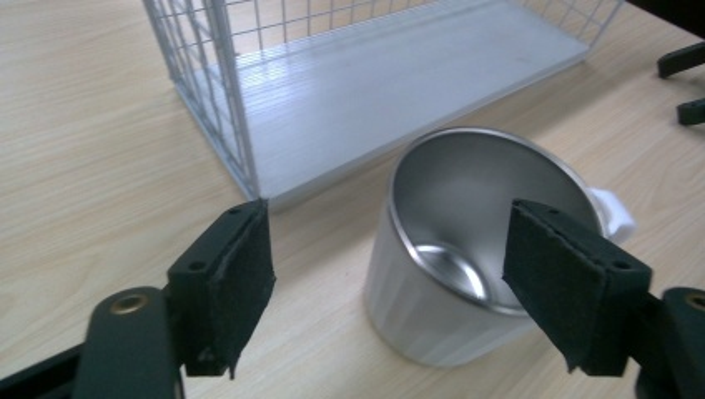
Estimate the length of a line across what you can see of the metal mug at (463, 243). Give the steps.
Physical size ≈ 12.4 cm
Edge pixels: (375, 327), (554, 157)
Size in the image = √((554 - 375)² + (327 - 157)²) = 247 px
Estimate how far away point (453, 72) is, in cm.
33.6
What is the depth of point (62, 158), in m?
0.254
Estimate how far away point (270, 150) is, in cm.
25.9
